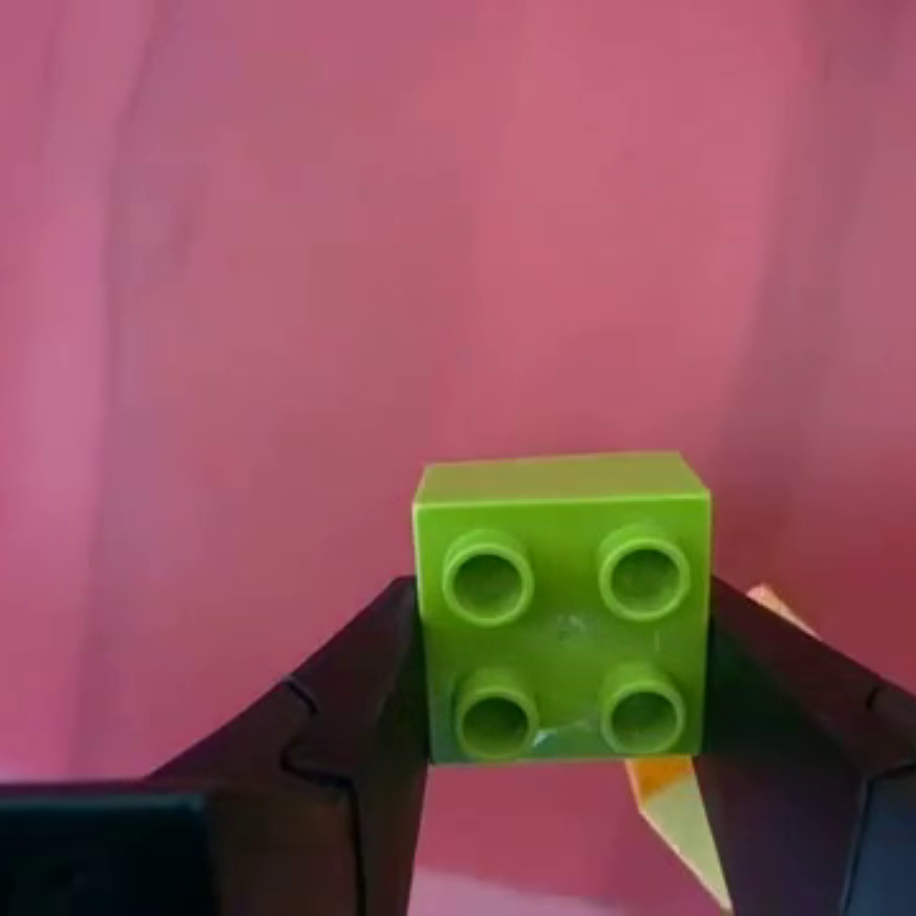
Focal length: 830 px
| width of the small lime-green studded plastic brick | 1.2 in |
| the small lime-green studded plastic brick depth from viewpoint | 3.4 in |
